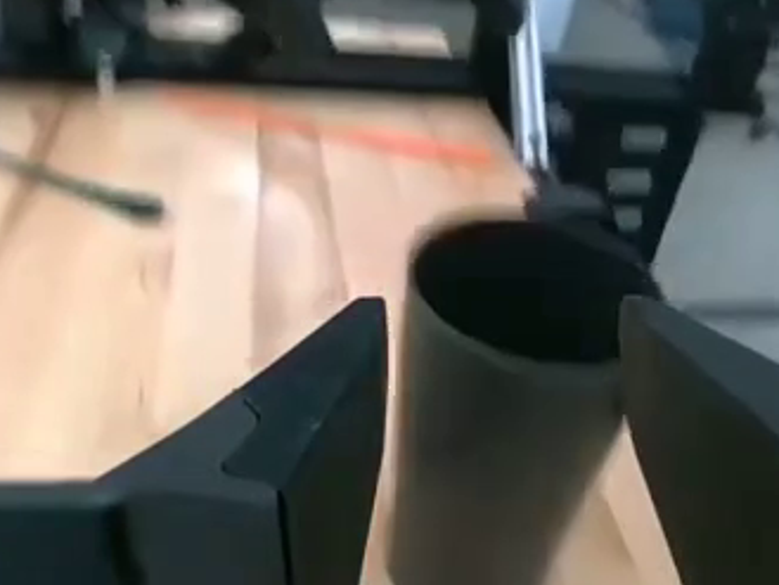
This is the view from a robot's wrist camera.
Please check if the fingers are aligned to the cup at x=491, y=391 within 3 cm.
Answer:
No
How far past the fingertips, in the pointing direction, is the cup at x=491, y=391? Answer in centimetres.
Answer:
Roughly 8 cm
